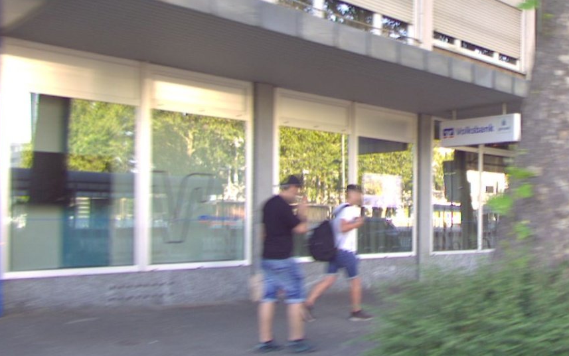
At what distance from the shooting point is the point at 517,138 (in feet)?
14.4

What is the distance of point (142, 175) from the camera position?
28.7ft

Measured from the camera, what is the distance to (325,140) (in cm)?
1131

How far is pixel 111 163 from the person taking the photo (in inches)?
351

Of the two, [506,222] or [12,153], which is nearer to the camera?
[506,222]

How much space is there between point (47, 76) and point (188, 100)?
1.80m

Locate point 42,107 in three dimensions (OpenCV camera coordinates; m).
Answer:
(-2.82, -0.78, 8.45)

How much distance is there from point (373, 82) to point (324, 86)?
83 centimetres

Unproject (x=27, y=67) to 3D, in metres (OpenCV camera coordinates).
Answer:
(-2.82, -1.18, 8.01)

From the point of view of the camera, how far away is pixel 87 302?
8275 mm

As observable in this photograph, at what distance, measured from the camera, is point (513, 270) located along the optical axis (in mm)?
4200

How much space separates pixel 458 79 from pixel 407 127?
262 centimetres

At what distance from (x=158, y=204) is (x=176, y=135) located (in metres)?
1.06

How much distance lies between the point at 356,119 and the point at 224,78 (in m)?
2.65

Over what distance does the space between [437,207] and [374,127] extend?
2.68 metres

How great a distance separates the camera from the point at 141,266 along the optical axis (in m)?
8.71

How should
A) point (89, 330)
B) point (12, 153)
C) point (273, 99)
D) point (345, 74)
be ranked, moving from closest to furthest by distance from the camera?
point (89, 330)
point (12, 153)
point (345, 74)
point (273, 99)

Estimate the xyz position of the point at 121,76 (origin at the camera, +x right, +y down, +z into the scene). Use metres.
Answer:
(-1.98, -1.20, 8.68)

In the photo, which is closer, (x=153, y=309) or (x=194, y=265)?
(x=153, y=309)

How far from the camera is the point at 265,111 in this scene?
9959mm

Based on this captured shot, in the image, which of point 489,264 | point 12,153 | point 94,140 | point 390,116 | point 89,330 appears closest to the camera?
point 489,264

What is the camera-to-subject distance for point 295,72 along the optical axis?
939 cm

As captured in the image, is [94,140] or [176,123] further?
[176,123]
